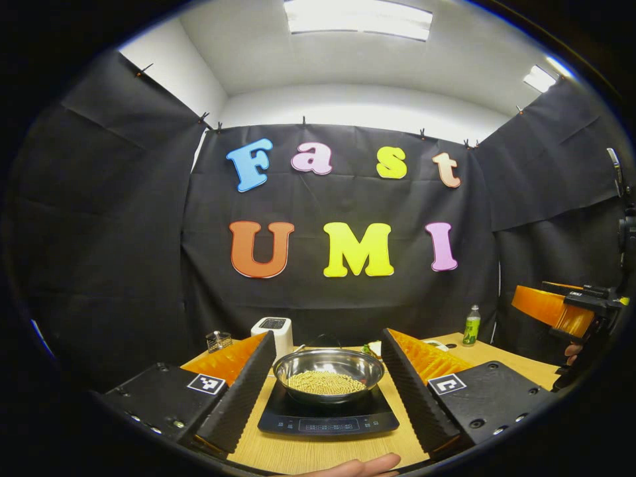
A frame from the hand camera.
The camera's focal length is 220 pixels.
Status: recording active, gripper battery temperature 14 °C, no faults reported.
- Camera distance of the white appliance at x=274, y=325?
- 69.6 cm.
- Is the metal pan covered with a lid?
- No, it is uncovered.
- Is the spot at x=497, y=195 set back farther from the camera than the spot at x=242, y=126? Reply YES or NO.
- NO.
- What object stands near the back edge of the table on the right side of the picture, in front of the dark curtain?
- A bottle with a green label.
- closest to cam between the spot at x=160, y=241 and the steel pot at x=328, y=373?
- The steel pot at x=328, y=373.
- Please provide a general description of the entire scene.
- A wooden table stands in an area enclosed by black curtains, with colorful letters mounted on the back curtain. Between two gripper jaws, a round metal pan holding small pale yellow pieces rests on a black cooktop. Part of a person's hand is visible at the bottom edge, and another orange-jawed gripper appears on the right.
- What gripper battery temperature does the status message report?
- 14 °C.
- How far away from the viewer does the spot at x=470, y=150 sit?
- 104.7 cm.
